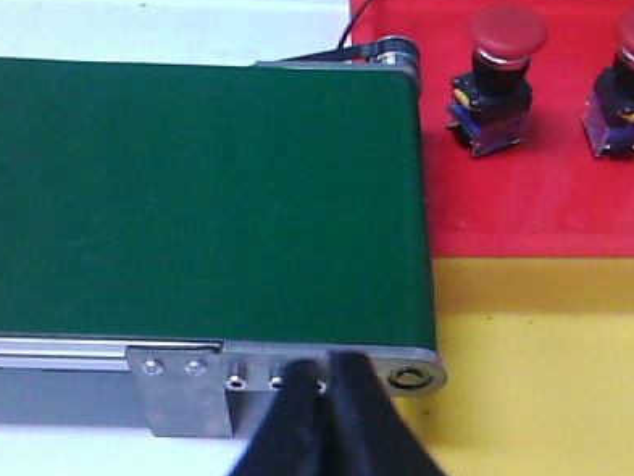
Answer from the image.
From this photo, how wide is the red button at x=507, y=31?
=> 3.5 centimeters.
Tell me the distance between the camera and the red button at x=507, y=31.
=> 38.1 centimeters.
